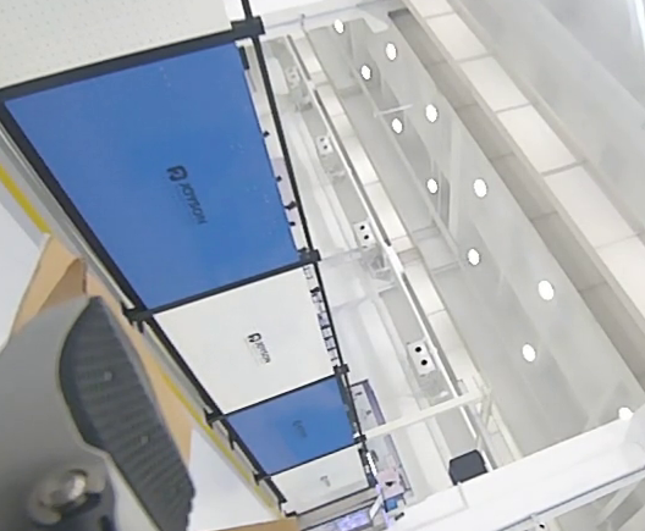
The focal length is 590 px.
Determine whether point column 36, row 210 is located at a distance greater than 5.9 m from the camera.
No.
what depth is point column 80, row 173 at
[metres] Just the number.
2.84
Does point column 21, row 73 or point column 521, row 508 sit farther from the camera?
point column 521, row 508
Distance of point column 275, row 255 from the lens (metres)? Just the number.
3.47
